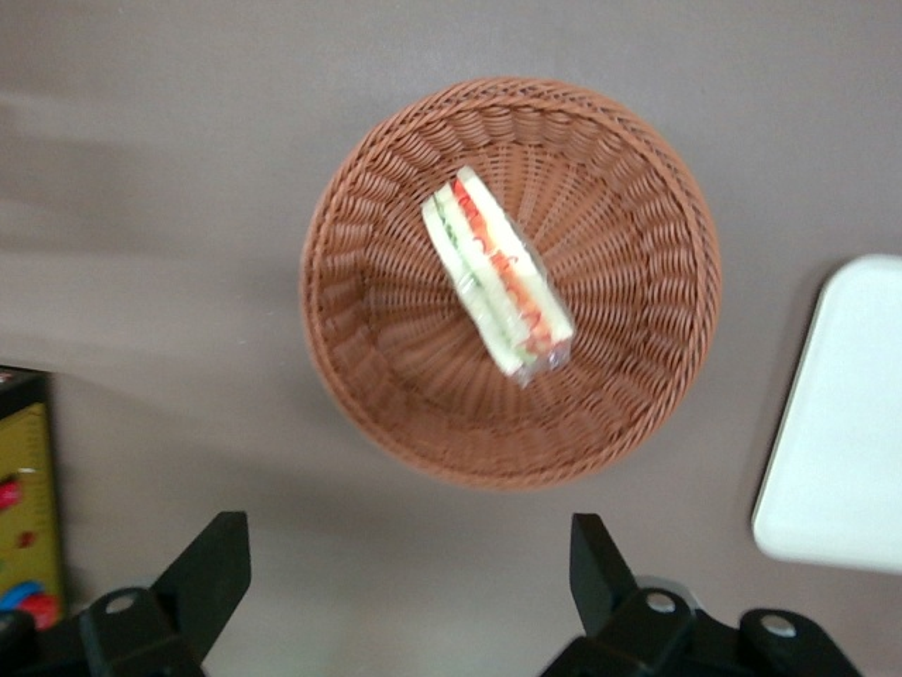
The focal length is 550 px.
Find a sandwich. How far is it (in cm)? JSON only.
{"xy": [496, 288], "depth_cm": 33.4}
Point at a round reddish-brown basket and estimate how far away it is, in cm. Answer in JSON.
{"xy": [354, 325], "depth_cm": 42.7}
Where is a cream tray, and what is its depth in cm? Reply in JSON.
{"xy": [840, 425], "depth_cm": 45.2}
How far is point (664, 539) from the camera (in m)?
0.494
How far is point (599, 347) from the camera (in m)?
0.431
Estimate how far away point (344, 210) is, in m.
0.377
